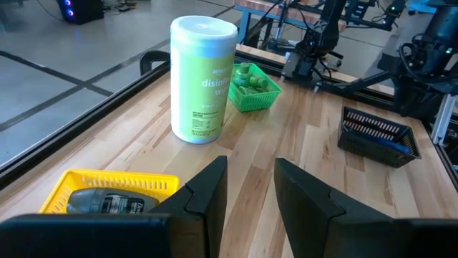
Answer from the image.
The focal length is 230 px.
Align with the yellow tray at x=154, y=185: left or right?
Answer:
left
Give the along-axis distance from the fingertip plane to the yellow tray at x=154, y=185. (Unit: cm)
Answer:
18.8
